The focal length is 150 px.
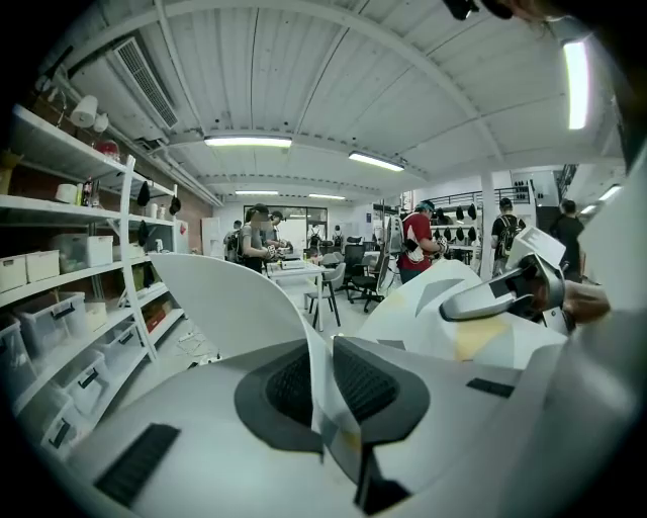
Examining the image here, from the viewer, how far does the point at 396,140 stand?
2.201m

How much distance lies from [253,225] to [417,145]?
3.171 meters

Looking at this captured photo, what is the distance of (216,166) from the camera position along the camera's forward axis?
9.077 ft

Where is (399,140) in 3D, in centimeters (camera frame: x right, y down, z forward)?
(133.2, -218.2, 217.9)

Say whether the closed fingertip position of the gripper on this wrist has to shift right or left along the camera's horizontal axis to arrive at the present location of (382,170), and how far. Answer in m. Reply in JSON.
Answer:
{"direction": "right", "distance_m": 1.453}

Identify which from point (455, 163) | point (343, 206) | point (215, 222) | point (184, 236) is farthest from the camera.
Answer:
point (343, 206)

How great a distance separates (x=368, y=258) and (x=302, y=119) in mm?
2847

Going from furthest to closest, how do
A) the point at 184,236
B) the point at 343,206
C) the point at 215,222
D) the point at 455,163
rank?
the point at 343,206 > the point at 215,222 > the point at 455,163 > the point at 184,236

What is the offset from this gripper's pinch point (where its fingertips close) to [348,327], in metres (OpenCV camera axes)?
(0.293, 0.835, 1.839)

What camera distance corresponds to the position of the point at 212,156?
2.339 meters

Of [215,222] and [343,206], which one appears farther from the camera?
[343,206]

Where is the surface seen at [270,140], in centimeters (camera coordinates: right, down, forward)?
(-79.1, -173.3, 178.8)

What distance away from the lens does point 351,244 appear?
3327 millimetres

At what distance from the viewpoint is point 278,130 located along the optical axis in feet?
6.592

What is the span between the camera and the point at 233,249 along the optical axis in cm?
158.3

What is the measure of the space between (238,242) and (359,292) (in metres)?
2.431

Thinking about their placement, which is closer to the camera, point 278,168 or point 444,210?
point 444,210

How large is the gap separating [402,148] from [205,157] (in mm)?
3961

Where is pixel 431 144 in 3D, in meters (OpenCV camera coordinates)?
(1.950, -2.170, 2.093)

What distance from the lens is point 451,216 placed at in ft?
8.795

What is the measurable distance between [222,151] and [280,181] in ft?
5.978

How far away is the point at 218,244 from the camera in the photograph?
405.3cm

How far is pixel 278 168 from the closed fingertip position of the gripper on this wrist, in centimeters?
420.2

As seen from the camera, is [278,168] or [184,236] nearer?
[184,236]

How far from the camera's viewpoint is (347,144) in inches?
97.89

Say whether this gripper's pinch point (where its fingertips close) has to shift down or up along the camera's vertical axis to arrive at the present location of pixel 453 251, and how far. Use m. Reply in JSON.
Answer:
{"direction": "up", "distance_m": 0.256}

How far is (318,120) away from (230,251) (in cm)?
227.0
